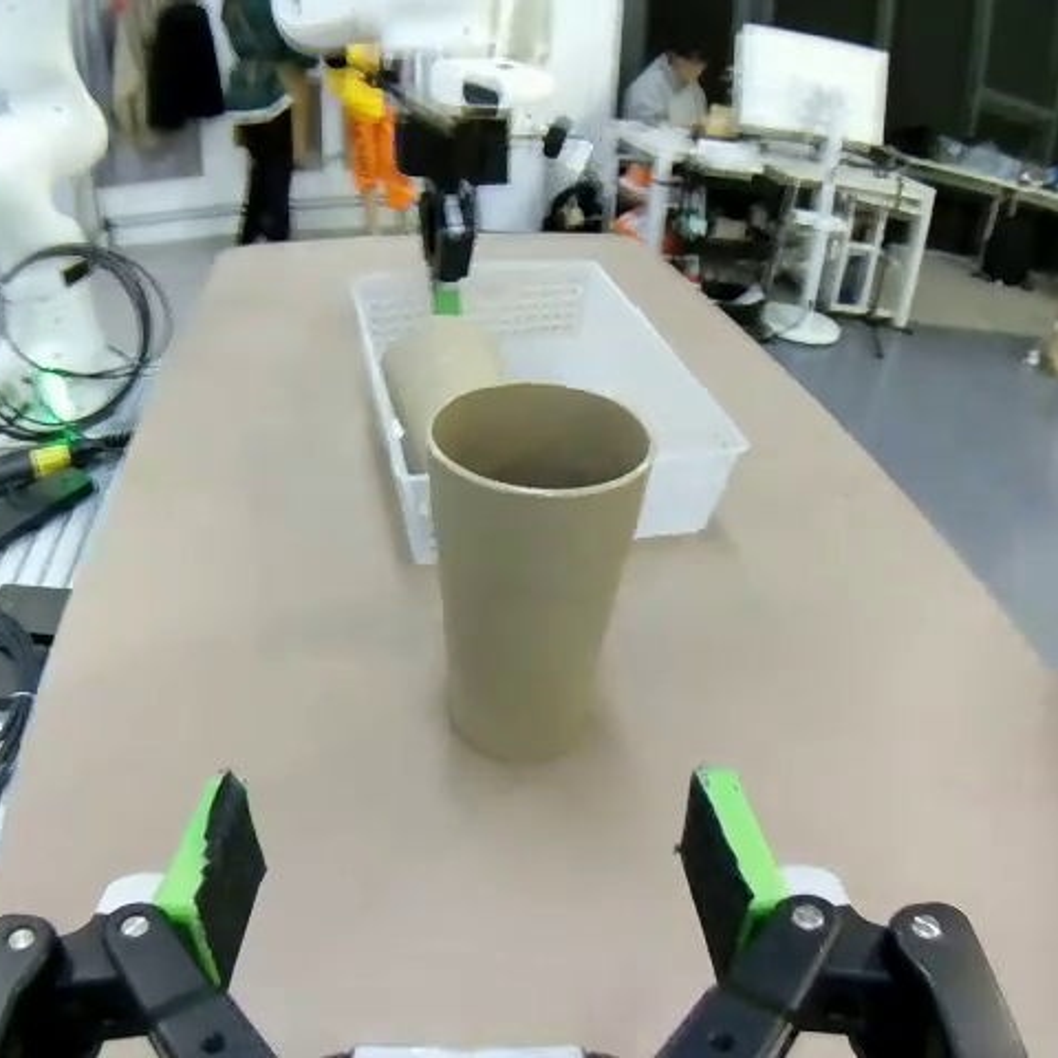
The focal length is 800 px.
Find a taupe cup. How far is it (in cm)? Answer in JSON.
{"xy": [516, 651], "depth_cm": 31.2}
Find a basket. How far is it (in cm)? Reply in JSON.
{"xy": [560, 318], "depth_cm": 67.0}
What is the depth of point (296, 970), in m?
0.28
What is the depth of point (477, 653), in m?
0.32
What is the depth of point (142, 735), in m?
0.37
